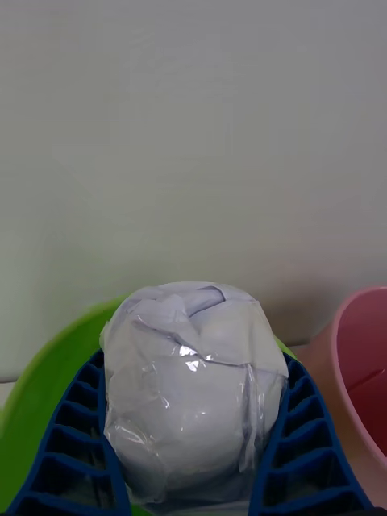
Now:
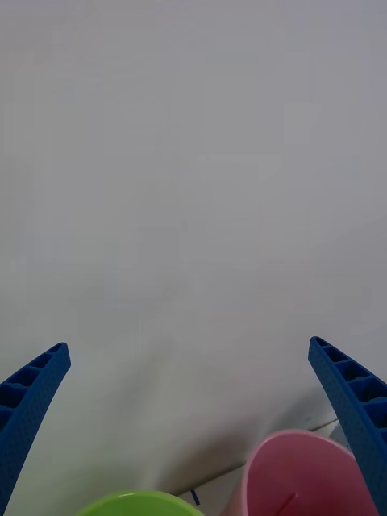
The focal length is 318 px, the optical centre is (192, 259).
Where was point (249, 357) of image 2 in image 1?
[368, 183]
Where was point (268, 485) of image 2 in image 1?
[353, 352]
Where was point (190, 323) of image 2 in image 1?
[303, 85]
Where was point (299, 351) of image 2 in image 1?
out of view
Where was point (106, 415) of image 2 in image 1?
[171, 215]
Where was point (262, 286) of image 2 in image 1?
out of view
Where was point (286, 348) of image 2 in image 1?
out of view
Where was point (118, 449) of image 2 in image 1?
[182, 270]
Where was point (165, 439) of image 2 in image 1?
[237, 275]
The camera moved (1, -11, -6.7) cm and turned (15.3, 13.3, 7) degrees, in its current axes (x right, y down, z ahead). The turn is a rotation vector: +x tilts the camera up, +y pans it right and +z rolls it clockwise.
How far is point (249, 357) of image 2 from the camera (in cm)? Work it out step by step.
In image 1: (368, 183)
Lens distortion: small
Without the rotation = (368, 183) rotated by (-15.3, -13.3, -7) degrees = (273, 258)
Disparity in y = 258 - 357 = -99 px
Pixels from centre = 258 - 259 = -1 px
Depth = (focal length * move down - pixels from centre * move ahead) / disparity = (318 * (-11) - (-1) * (-6.7)) / (-99) = (-3498 - 6.7) / (-99) = -3504.7 / (-99) = 35.4 cm
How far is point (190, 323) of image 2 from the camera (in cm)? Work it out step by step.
In image 1: (303, 85)
Lens distortion: small
Without the rotation = (303, 85) rotated by (-15.3, -13.3, -7) degrees = (204, 182)
Disparity in y = 182 - 323 = -141 px
Pixels from centre = 182 - 259 = -77 px
Depth = (focal length * move down - pixels from centre * move ahead) / disparity = (318 * (-11) - (-77) * (-6.7)) / (-141) = (-3498 - 515.9) / (-141) = -4013.9 / (-141) = 28.5 cm
